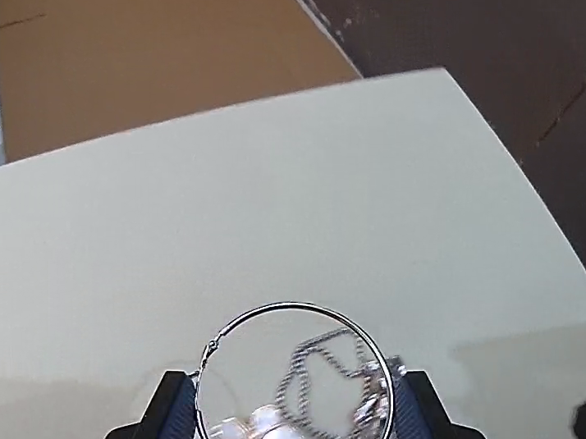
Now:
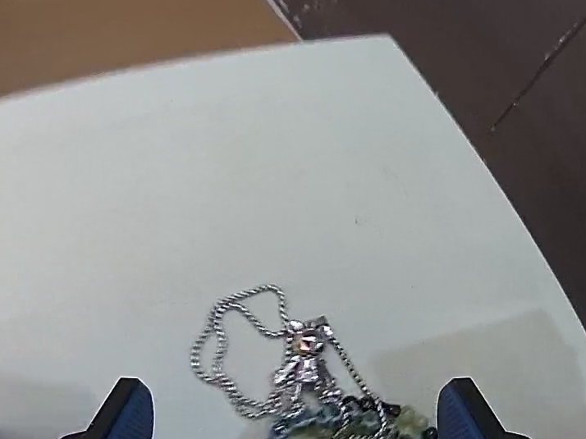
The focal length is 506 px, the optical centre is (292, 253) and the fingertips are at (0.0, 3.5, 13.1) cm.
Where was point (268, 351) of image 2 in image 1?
[347, 391]
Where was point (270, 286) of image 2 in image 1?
[348, 329]
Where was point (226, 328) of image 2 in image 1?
[309, 370]
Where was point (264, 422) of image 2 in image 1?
out of view
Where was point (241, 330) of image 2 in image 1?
[322, 371]
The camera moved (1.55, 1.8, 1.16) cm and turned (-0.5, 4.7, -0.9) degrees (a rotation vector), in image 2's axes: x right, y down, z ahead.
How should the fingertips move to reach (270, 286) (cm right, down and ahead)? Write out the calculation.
Same point in image 1: (348, 329)
Lens distortion: small
With the camera's turn undone = (348, 329) rotated by (0.5, -4.7, 0.9) degrees = (305, 325)
Shift in y = 325 - 286 = 39 px
Pixels from centre = 325 - 253 = 72 px
Depth = (focal length × move down - pixels from centre × move ahead) / shift = (506 × 1.8 - 72 × 1.16) / 39 = (910.8 - 83.52) / 39 = 827.28 / 39 = 21.2 cm
Right of the camera = (x - centre x) × depth / focal length = (270 - 292) × 21.2 / 506 = -0.9 cm
Down from the camera = (y - centre y) × depth / focal length = (286 - 253) × 21.2 / 506 = 1.4 cm
From the fingertips = (right, down, depth) - fingertips = (-0.9, 1.4, 21.2) - (0.0, 3.5, 13.1) = (-0.9, -2.1, 8.1) cm
Would the fingertips close on that exact spot? no
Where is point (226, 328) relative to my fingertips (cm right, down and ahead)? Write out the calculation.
Same point in image 1: (309, 370)
Lens distortion: small
With the camera's turn undone = (309, 370) rotated by (0.5, -4.7, 0.9) degrees = (266, 365)
Shift in x = 266 - 226 = 40 px
Pixels from centre = 266 - 292 = -26 px
Depth = (focal length × move right - pixels from centre × move ahead) / shift = (506 × 1.55 - (-26) × 1.16) / 40 = (784.3 - (-30.16)) / 40 = 814.46 / 40 = 20.4 cm
Right of the camera = (x - centre x) × depth / focal length = (226 - 292) × 20.4 / 506 = -2.7 cm
Down from the camera = (y - centre y) × depth / focal length = (328 - 253) × 20.4 / 506 = 3.0 cm
From the fingertips = (right, down, depth) - fingertips = (-2.7, 3.0, 20.4) - (0.0, 3.5, 13.1) = (-2.7, -0.5, 7.3) cm
Would the fingertips close on that exact spot? no
